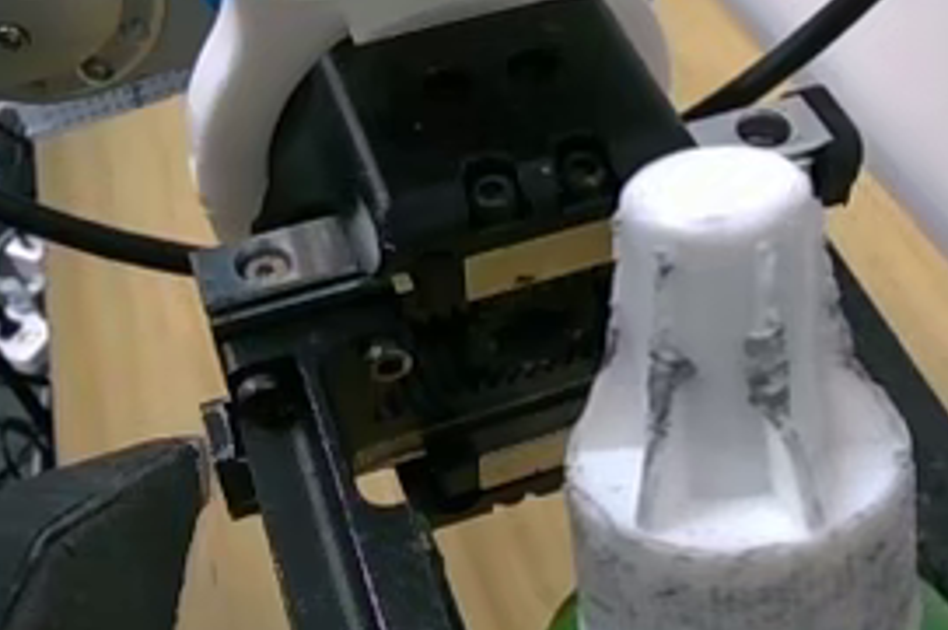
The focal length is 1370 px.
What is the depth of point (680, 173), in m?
0.093
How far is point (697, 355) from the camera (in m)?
0.093
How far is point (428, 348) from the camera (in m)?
0.156
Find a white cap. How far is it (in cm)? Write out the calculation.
Location: (739, 453)
Endpoints: (572, 452), (908, 437)
Apparent span = √((908 − 572)² + (452 − 437)²) = 336 px
Physical span ≈ 2.5 cm
Distance from the camera = focal length × physical span ÷ apparent span = 1370 × 2.5 ÷ 336 = 10.2 cm
